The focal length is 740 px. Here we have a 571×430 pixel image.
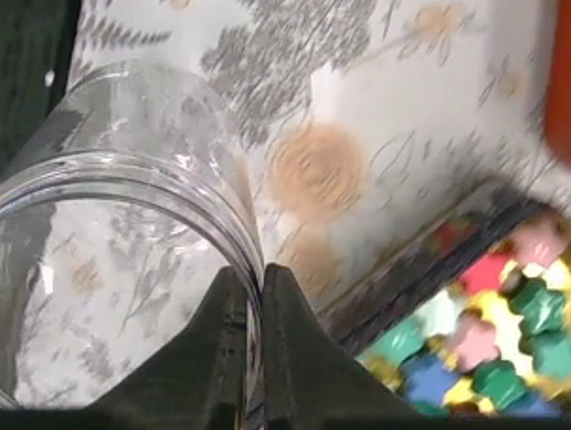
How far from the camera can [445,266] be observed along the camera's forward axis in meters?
0.278

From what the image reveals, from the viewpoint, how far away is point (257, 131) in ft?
1.012

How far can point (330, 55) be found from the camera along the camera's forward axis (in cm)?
30.3

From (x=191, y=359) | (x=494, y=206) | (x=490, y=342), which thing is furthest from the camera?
(x=490, y=342)

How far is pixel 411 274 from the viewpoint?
29.1 centimetres

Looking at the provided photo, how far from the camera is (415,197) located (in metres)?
0.319

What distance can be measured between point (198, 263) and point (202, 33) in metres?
0.097

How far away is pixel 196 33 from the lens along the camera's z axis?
0.298 m

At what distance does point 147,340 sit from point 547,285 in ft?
0.567

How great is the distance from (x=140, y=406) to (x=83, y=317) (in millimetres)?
256

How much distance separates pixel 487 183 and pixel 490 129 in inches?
0.91

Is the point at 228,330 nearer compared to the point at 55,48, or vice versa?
the point at 228,330

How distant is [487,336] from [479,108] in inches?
3.76

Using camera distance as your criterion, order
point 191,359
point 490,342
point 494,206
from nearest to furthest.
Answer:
point 191,359
point 494,206
point 490,342

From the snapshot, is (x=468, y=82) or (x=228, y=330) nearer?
(x=228, y=330)

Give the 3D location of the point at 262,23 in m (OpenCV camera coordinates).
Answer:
(-0.009, -0.078, 0.299)

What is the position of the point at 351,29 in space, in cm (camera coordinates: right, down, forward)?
(2.7, -7.6, 30.1)

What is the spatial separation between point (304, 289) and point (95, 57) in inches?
5.20

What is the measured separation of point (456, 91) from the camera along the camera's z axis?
1.015 ft

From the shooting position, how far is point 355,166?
315 mm

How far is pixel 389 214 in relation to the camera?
1.051ft

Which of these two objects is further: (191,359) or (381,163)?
(381,163)

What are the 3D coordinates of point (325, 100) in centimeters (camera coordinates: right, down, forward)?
(1.6, -4.8, 30.7)
